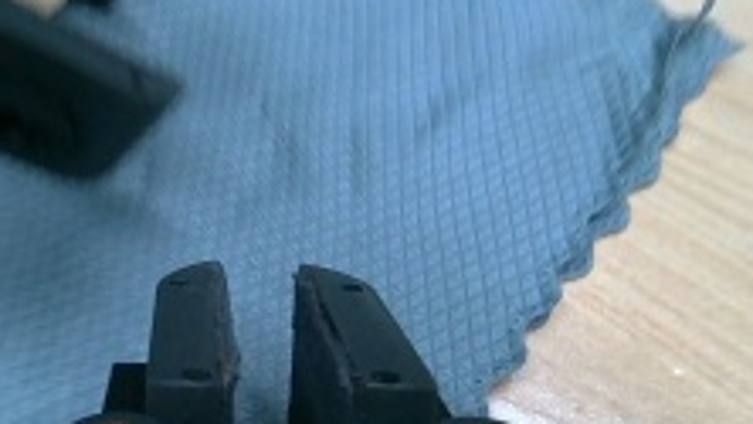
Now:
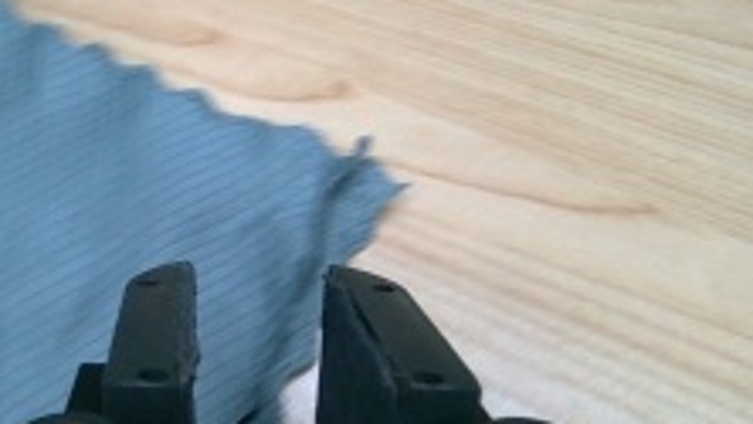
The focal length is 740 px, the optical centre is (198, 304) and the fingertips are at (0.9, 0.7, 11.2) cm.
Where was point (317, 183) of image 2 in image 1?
[654, 38]
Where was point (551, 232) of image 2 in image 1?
out of view
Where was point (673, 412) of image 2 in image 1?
out of view
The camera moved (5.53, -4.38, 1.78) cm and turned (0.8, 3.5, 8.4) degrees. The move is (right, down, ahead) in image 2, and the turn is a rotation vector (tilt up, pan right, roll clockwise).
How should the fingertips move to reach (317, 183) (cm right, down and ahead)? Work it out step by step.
Same point in image 1: (654, 38)
Lens distortion: small
Without the rotation = (654, 38) rotated by (-0.8, -3.5, -8.4) degrees = (551, 0)
Disparity in x = 551 - 317 = 234 px
Pixels from centre = 551 - 198 = 353 px
Depth = (focal length × move right - pixels from centre × move ahead) / disparity = (740 × 5.53 - 353 × 1.78) / 234 = (4092.2 - 628.34) / 234 = 3463.86 / 234 = 14.8 cm
Right of the camera = (x - centre x) × depth / focal length = (317 - 198) × 14.8 / 740 = 2.4 cm
Down from the camera = (y - centre y) × depth / focal length = (183 - 304) × 14.8 / 740 = -2.4 cm
Offset = (right, down, depth) - fingertips = (2.4, -2.4, 14.8) - (0.9, 0.7, 11.2) = (1.5, -3.1, 3.6) cm
Is that point where the fingertips would close? no
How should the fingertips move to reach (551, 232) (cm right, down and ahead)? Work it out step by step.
Same point in image 1: out of view, so can't triangulate
Depth by eye ≈ 13.9 cm
Right of the camera = (x - centre x) × depth / focal length = (551 - 198) × 13.9 / 740 = 6.6 cm
Down from the camera = (y - centre y) × depth / focal length = (232 - 304) × 13.9 / 740 = -1.4 cm
Offset = (right, down, depth) - fingertips = (6.6, -1.4, 13.9) - (0.9, 0.7, 11.2) = (5.7, -2.1, 2.7) cm
Is that point where the fingertips would close? no
